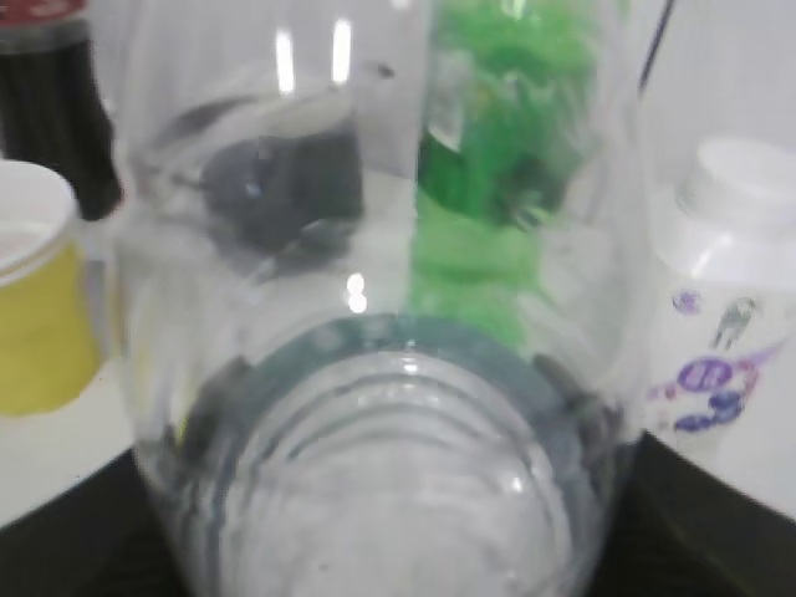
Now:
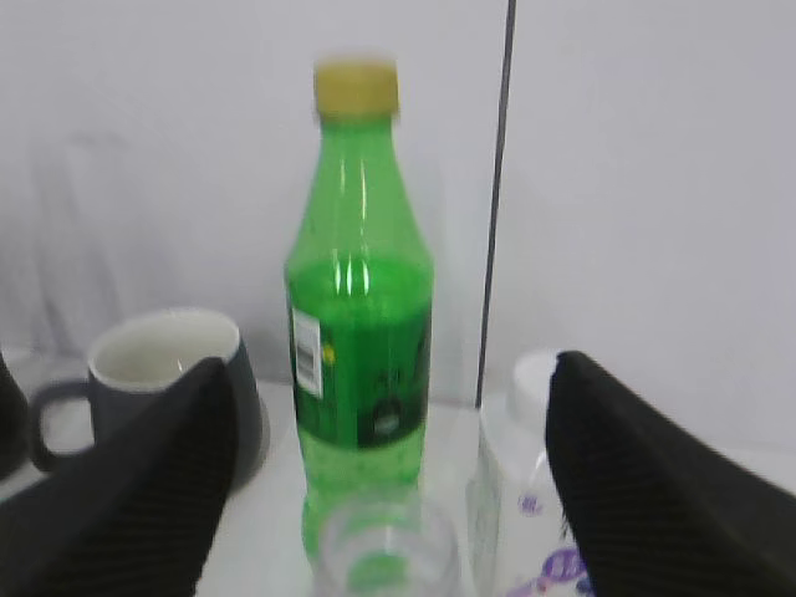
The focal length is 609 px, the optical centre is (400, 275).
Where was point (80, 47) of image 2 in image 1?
out of view
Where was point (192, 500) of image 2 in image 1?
on the gripper
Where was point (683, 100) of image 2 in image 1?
out of view
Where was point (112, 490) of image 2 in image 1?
on the gripper
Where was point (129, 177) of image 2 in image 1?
out of view
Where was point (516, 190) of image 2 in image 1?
out of view
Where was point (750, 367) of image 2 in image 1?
out of view
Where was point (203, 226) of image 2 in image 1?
out of view
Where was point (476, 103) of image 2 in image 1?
out of view
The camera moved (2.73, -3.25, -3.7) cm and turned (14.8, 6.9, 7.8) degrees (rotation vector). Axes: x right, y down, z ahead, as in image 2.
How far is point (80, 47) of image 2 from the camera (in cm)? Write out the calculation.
Match in image 1: out of view, so can't triangulate
Depth ≈ 38.1 cm
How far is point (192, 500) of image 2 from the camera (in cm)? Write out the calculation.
Match in image 1: it moves with the camera, so can't triangulate
Depth ≈ 9.9 cm
